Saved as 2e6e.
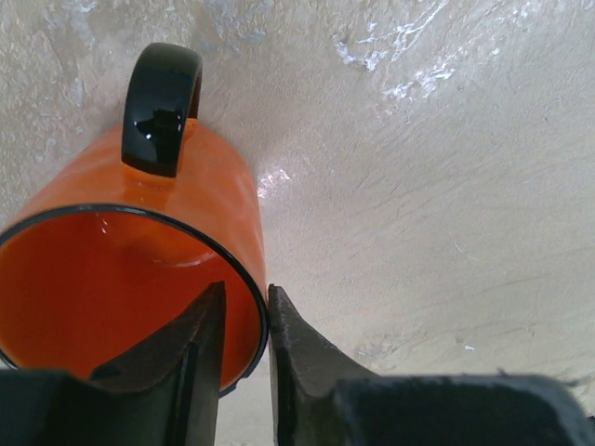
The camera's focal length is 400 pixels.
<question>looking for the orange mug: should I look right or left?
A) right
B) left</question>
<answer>B) left</answer>
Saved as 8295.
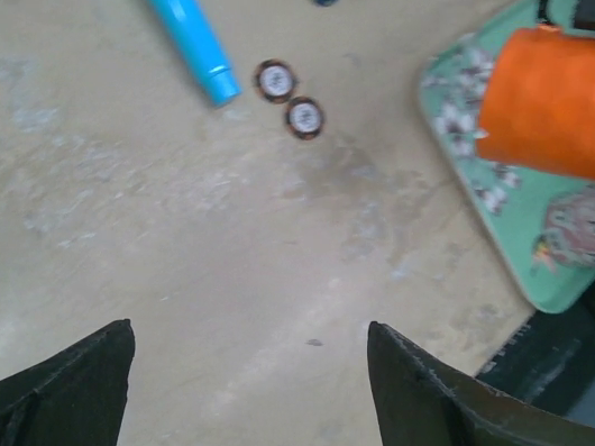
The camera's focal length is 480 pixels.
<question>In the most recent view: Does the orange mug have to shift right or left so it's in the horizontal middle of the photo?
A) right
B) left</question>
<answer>B) left</answer>
